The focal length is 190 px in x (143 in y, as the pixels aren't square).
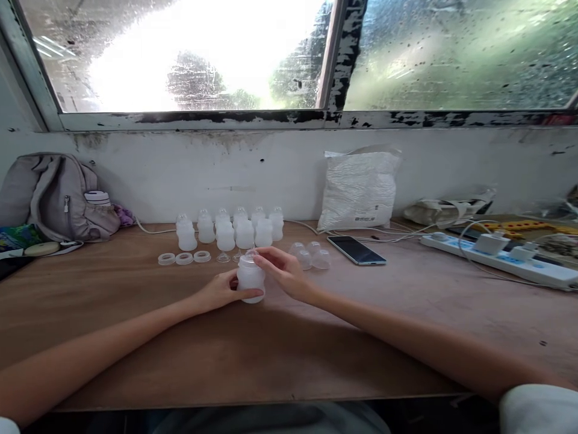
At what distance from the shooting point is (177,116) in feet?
1.769

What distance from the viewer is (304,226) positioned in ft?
2.397

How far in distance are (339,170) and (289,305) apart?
20.67 inches

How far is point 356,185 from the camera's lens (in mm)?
659

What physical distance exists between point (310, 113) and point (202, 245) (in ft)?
2.143

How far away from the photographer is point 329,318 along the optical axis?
1.106 ft

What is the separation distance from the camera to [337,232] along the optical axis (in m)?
0.704

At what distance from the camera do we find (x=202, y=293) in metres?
0.281

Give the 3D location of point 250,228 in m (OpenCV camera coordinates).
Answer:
(-0.105, 0.044, 0.520)

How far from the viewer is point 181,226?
0.449 meters

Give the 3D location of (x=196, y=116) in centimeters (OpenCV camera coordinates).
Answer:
(-28.9, -42.2, 55.3)

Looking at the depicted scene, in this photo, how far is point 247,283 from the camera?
12.43 inches

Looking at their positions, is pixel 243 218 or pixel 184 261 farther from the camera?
pixel 243 218

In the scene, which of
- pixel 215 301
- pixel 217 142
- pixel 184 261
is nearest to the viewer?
pixel 215 301

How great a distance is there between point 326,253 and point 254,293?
8.88 inches

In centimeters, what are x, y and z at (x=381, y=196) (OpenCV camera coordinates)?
(26.6, -8.1, 68.6)

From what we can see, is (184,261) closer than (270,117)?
Yes

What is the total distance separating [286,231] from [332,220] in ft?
0.506

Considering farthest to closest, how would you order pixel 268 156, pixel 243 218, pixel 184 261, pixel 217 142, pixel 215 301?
pixel 268 156 > pixel 217 142 > pixel 243 218 > pixel 184 261 > pixel 215 301

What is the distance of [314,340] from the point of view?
0.287 meters

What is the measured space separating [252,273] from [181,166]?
0.542m

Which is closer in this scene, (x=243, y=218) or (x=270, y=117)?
(x=243, y=218)

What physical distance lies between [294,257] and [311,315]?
0.434ft
